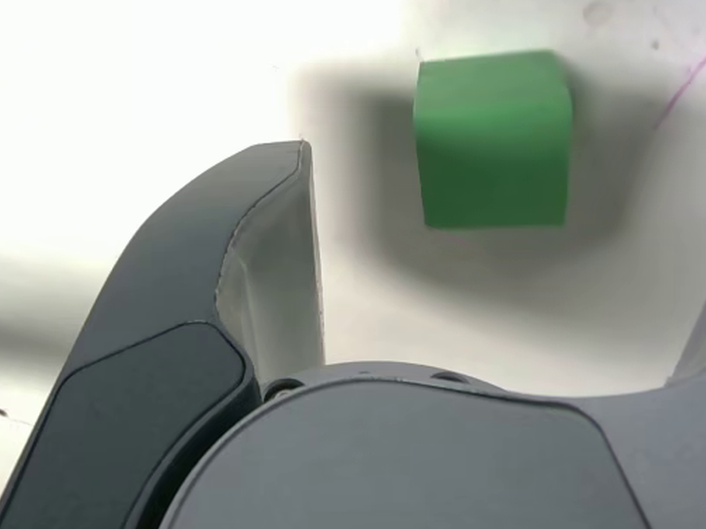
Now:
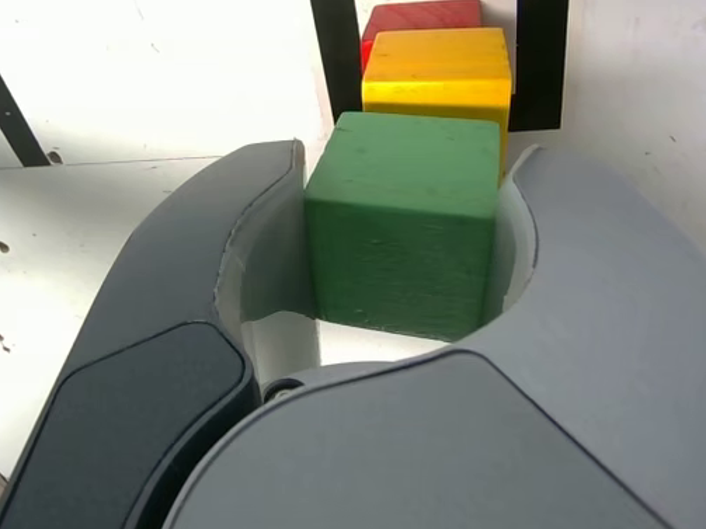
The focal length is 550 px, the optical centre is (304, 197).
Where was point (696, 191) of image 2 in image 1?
out of view
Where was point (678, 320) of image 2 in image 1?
out of view
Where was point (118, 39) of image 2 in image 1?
hidden
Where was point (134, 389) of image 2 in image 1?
on the gripper
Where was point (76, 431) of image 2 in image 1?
on the gripper
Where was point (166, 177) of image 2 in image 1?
hidden
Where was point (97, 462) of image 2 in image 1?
on the gripper
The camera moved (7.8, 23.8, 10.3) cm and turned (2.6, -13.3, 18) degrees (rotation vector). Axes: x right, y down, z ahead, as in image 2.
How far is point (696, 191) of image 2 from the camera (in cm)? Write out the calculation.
Same point in image 1: out of view, so can't triangulate
Estimated depth ≈ 23.5 cm
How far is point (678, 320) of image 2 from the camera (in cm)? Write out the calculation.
Same point in image 1: out of view, so can't triangulate
Estimated depth ≈ 6.4 cm
